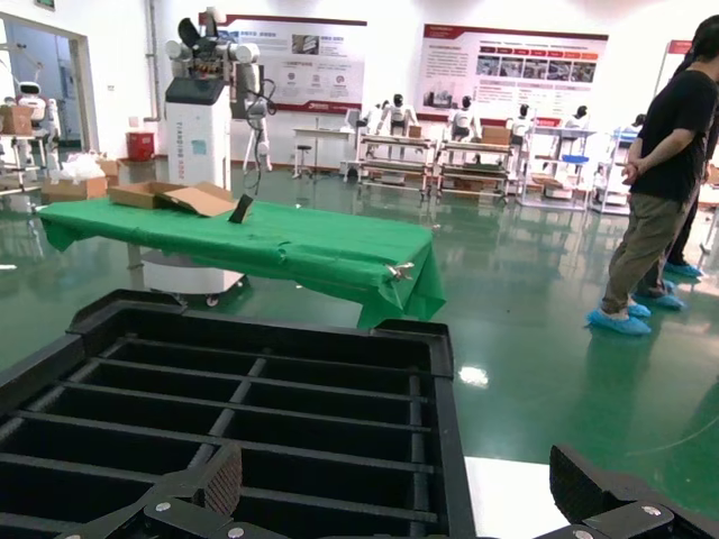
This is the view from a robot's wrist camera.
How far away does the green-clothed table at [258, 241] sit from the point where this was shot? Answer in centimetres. Roughly 100.2cm
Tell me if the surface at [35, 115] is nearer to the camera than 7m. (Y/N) Y
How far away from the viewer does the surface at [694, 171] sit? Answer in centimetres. Roughly 201.0cm
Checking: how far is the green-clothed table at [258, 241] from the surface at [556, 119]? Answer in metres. Roughly 5.970m
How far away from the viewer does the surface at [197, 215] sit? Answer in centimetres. Roughly 125.4cm
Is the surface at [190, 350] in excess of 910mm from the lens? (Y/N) N
